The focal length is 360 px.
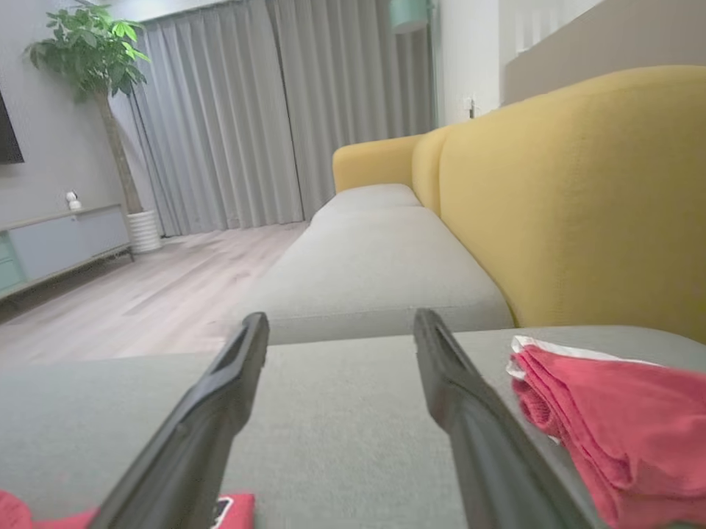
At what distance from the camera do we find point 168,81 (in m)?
3.67

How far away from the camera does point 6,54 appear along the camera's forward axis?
2422 millimetres

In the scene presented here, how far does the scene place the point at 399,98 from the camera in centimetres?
368.7

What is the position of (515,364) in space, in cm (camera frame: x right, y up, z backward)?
(14.5, -8.9, -32.2)

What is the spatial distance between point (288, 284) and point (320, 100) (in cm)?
337.3

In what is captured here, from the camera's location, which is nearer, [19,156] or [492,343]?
[492,343]

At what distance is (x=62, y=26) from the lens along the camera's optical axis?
2.72 m

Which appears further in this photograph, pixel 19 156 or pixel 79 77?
pixel 79 77

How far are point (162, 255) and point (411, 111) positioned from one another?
2.74 m

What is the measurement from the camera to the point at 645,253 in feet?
1.75

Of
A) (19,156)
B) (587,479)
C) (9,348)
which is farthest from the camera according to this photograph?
(19,156)

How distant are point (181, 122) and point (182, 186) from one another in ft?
2.13

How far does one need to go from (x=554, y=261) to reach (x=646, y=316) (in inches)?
6.21

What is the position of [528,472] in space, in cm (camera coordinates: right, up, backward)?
(3.0, -3.5, -6.0)

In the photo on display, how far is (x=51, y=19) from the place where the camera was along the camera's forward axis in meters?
2.81

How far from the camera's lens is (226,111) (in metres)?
3.75

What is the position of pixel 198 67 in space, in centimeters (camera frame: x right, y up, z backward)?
(-153.2, 194.3, -363.1)

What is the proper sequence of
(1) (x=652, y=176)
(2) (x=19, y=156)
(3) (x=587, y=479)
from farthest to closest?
(2) (x=19, y=156) > (1) (x=652, y=176) > (3) (x=587, y=479)

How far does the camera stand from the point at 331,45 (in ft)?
11.74

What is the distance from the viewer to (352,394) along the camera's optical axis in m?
0.36

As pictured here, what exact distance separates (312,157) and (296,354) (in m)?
3.64

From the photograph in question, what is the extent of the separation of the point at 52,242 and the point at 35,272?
0.817ft

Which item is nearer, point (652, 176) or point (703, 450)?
point (703, 450)
